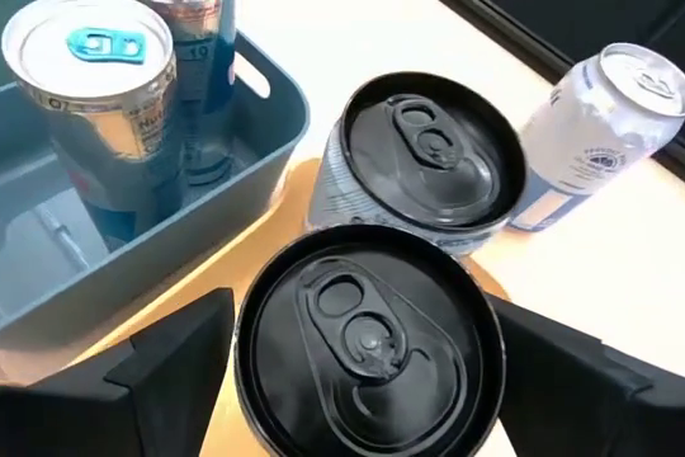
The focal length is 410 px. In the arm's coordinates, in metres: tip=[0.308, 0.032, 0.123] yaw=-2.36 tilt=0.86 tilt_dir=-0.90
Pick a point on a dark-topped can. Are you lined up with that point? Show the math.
Dark-topped can: pixel (368, 337)
Spot straight below the gripper: (352, 300)
Gap right in the image ~ -0.003 m
Gap up in the image ~ -0.016 m
Image right, in the arm's axes = (cos(yaw), sin(yaw)) = (cos(-2.36), sin(-2.36)) = (-0.710, -0.704)
Image up, in the arm's axes = (-sin(yaw), cos(yaw)) = (0.704, -0.710)
Move = gap right * image right + gap up * image up = -0.003 * (-0.710, -0.704) + (-0.016) * (0.704, -0.710) = (-0.009, 0.013) m
Target = tip + move = (0.308, 0.032) + (-0.009, 0.013) = (0.299, 0.045) m
Length of the move = sqrt((-0.009)**2 + 0.013**2) = 0.016 m
Lined up (within 0.02 m)? 0.016 < 0.02, so yes
